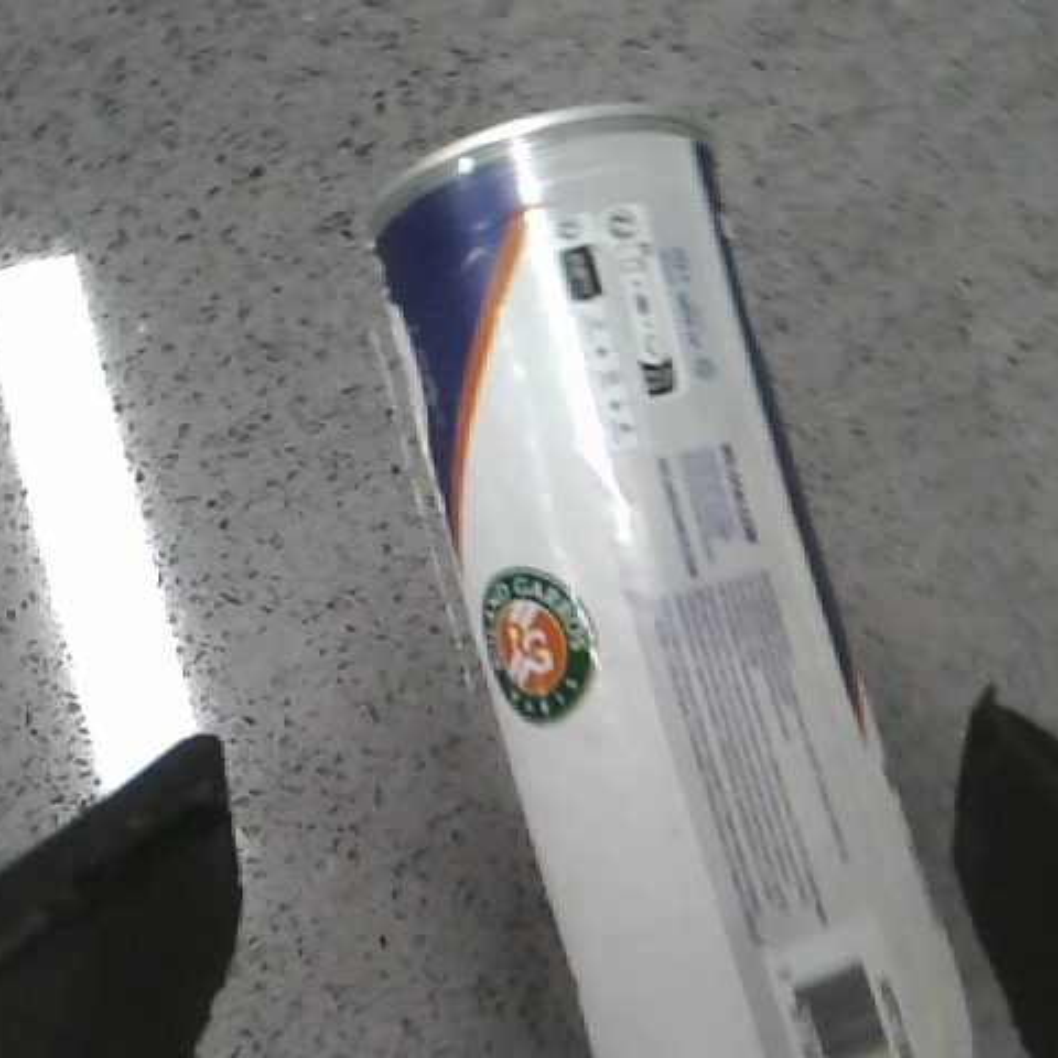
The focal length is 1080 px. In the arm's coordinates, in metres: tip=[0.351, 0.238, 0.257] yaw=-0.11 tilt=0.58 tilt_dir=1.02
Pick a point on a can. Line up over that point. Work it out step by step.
Can: pixel (719, 832)
Where the gripper would land: (442, 739)
Offset right in the picture ≈ 0.039 m
Offset up in the picture ≈ -0.013 m
Picture right, in the arm's axes = (cos(yaw), sin(yaw)) = (cos(-0.11), sin(-0.11)) = (0.994, -0.110)
Picture up, in the arm's axes = (-sin(yaw), cos(yaw)) = (0.110, 0.994)
Move = offset right × picture right + offset up × picture up = 0.039 × (0.994, -0.110) + (-0.013) × (0.110, 0.994) = (0.037, -0.017) m
Target = tip + move = (0.351, 0.238) + (0.037, -0.017) = (0.388, 0.221) m
Distance to move = √(0.037² + (-0.017)²) = 0.041 m
Lined up before moving (within 0.02 m)? 0.041 ≥ 0.02, so no
